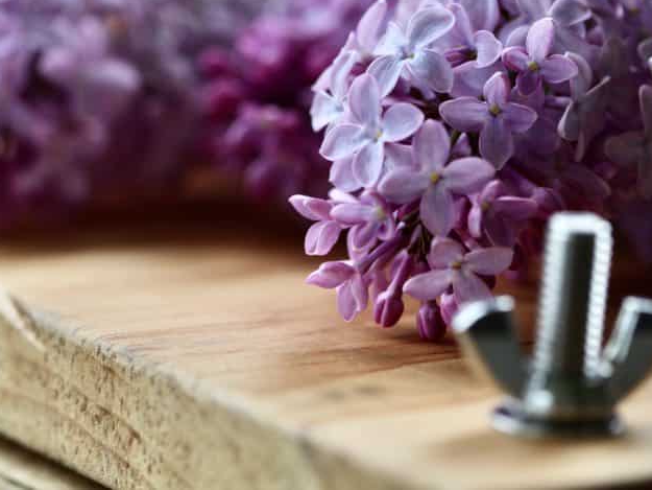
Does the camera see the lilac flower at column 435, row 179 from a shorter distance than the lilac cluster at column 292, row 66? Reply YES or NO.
YES
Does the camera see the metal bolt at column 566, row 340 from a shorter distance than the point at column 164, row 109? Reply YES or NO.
YES
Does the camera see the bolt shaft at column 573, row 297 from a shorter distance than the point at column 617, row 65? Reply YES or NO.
YES
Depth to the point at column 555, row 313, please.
23.5 cm
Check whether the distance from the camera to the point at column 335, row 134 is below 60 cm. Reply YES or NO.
YES
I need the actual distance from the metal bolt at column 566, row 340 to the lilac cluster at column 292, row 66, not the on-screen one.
11.9 cm
